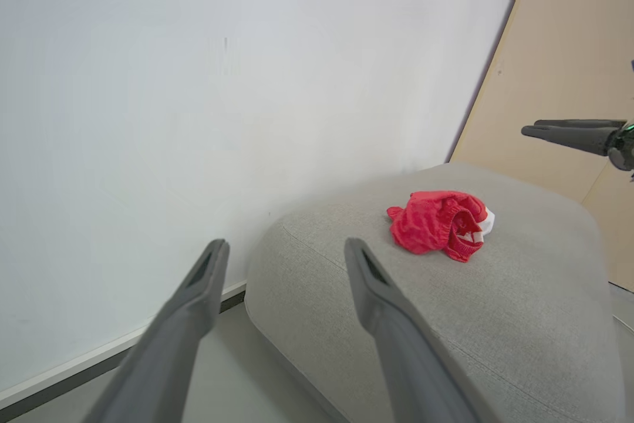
the garment width across: 9.4cm.
the garment or the beige panel in front: The garment.
